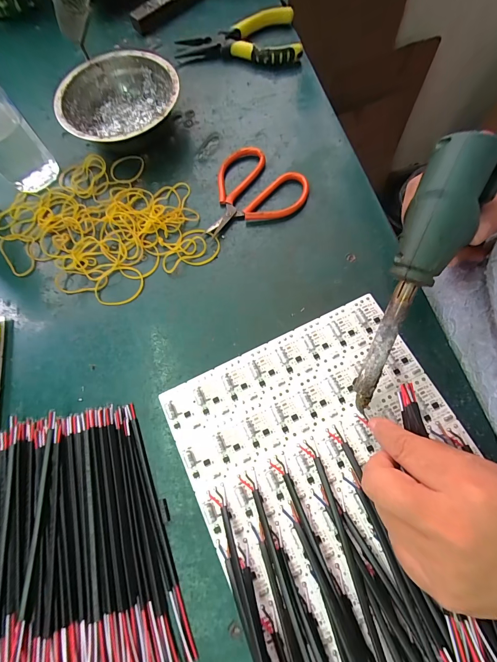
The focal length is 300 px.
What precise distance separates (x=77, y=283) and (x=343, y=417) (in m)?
0.27

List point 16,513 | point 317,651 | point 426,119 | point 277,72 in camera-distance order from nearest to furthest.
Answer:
point 317,651, point 16,513, point 277,72, point 426,119

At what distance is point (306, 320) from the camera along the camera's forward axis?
0.27 metres

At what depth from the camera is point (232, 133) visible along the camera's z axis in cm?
33.8

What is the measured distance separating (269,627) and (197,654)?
0.05 m

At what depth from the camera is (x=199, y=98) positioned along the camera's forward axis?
35.5 centimetres

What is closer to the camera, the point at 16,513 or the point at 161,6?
the point at 16,513

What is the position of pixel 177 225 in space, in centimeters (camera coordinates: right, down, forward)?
(-7.1, -10.6, 30.5)

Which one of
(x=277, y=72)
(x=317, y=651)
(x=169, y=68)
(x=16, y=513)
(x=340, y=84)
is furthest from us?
(x=340, y=84)

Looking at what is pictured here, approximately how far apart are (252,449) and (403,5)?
0.82 m

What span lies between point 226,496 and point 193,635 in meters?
0.09

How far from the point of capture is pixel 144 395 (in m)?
0.26

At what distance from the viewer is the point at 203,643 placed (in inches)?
7.91

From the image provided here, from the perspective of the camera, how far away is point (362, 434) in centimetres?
23.1

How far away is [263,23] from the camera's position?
1.188 ft

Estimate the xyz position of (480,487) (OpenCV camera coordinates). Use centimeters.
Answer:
(11.6, 7.9, 15.3)

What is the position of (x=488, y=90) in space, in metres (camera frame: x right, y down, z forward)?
(0.631, -0.635, 0.804)

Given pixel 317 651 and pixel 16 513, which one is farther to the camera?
pixel 16 513

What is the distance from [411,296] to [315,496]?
157 mm

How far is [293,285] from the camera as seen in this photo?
28.2 centimetres

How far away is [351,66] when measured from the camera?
650 millimetres

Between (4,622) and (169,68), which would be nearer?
(4,622)

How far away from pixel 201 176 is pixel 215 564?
0.35 m
